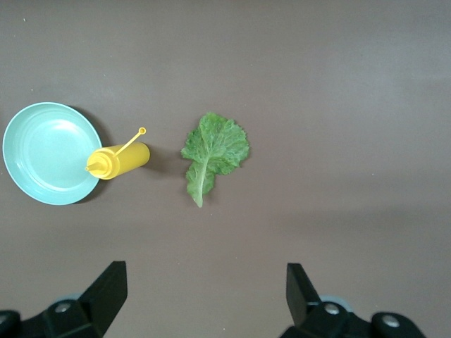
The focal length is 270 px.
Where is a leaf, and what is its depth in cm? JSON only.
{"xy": [216, 146], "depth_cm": 51.0}
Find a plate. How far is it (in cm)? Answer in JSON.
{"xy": [51, 140], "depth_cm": 53.3}
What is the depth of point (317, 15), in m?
0.48
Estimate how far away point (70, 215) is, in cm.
56.5
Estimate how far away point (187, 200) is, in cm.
54.8
